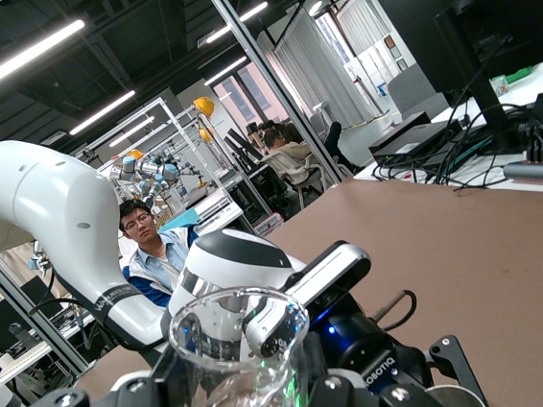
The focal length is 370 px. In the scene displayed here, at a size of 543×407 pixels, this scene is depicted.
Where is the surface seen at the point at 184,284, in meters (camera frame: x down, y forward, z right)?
(0.071, 0.321, -0.075)

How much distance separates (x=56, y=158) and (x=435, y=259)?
0.575 metres

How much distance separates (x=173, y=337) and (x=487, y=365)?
383mm

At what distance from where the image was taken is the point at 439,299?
521 millimetres

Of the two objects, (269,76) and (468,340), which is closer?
(468,340)

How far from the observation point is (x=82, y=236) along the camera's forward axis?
1.323 ft

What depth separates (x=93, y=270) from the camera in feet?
1.298

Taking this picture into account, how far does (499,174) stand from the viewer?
74.3 centimetres

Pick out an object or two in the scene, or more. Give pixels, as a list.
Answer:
- beaker (240, 361)

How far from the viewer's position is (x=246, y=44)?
4.233 ft

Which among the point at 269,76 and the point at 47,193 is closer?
the point at 47,193

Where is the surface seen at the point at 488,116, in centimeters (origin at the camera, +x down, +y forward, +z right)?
(-18.9, 80.6, 47.2)

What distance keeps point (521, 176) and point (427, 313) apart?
34.7cm

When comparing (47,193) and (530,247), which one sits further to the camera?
(530,247)

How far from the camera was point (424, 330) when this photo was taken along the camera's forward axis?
1.591ft

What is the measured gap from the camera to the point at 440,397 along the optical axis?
24.6 cm

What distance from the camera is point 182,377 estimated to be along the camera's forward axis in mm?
135

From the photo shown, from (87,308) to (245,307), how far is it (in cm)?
29.5
